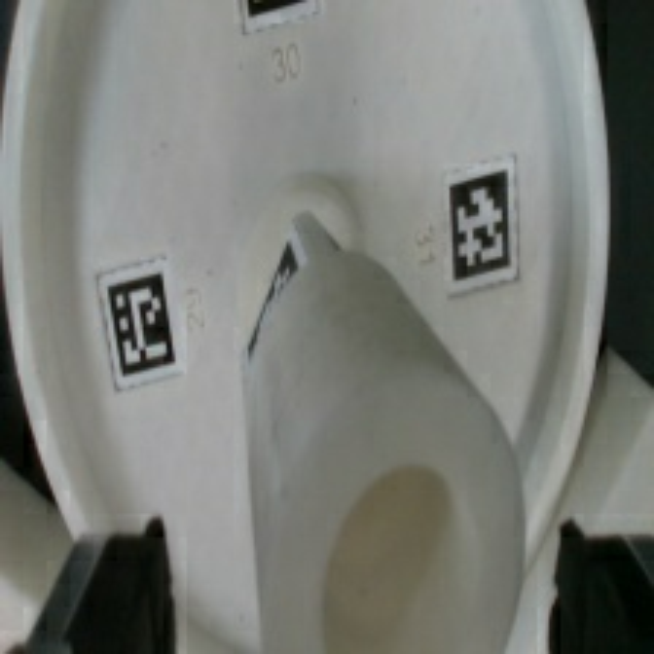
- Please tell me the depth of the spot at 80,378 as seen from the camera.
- ~17.1 cm
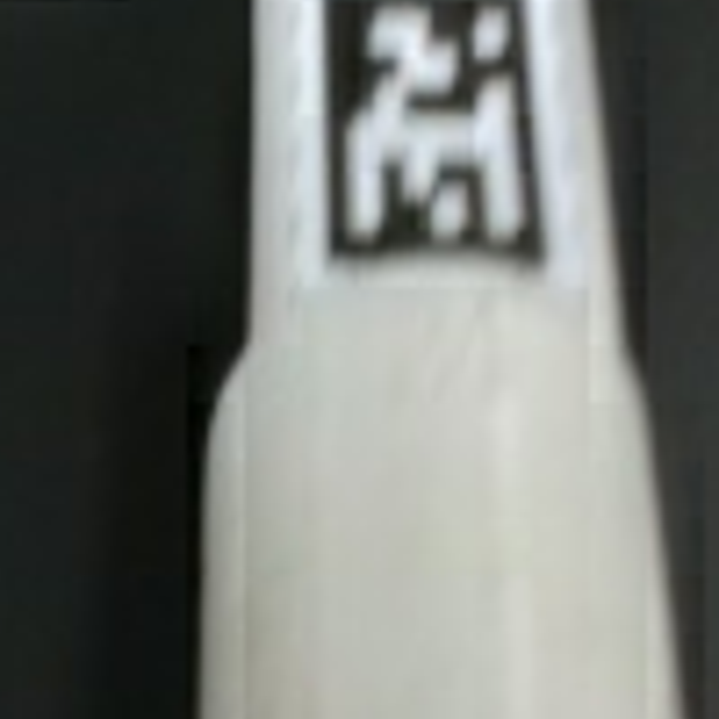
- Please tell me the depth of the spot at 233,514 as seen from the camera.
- ~9.6 cm
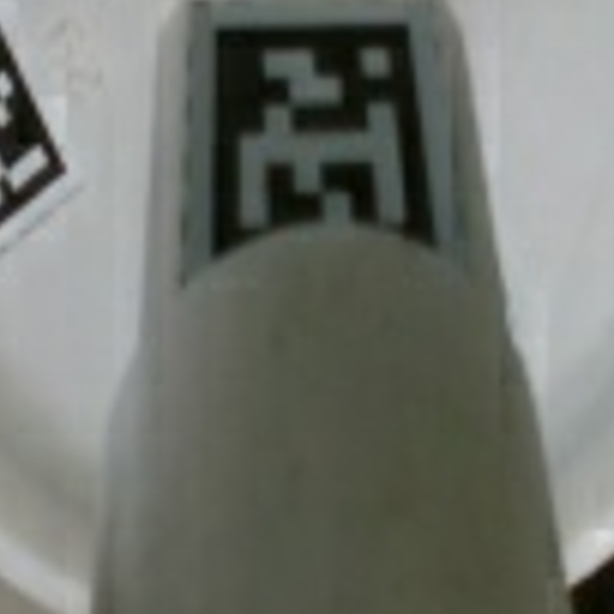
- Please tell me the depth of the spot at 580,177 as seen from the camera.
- ~17.7 cm
